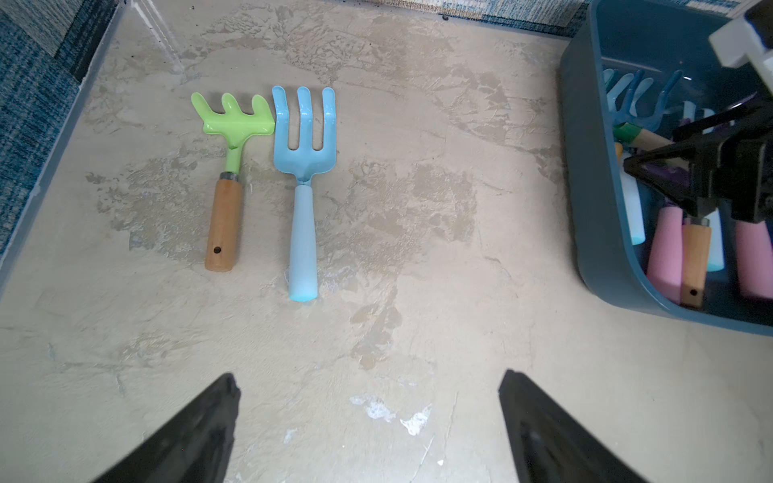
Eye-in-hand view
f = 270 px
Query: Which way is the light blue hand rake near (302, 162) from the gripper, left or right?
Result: left
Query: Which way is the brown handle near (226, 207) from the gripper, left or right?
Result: left
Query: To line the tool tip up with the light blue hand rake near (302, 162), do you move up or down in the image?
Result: up
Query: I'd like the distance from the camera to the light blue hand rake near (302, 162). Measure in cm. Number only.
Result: 27.9
